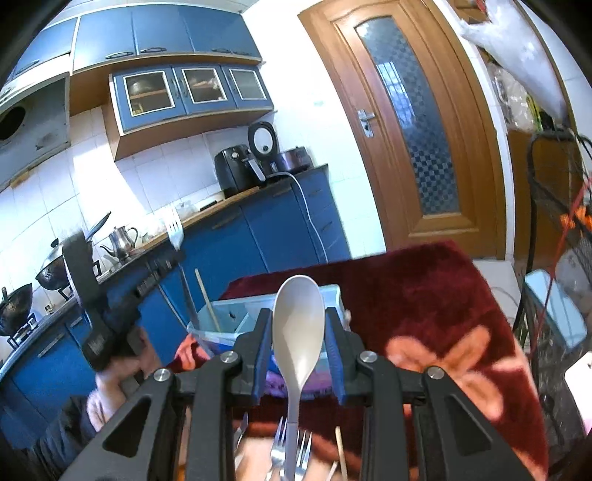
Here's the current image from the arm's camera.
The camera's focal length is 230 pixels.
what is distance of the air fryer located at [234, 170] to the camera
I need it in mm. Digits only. 1148
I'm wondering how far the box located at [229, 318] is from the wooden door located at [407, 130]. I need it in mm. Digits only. 1296
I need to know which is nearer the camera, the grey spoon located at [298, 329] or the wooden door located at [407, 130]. grey spoon
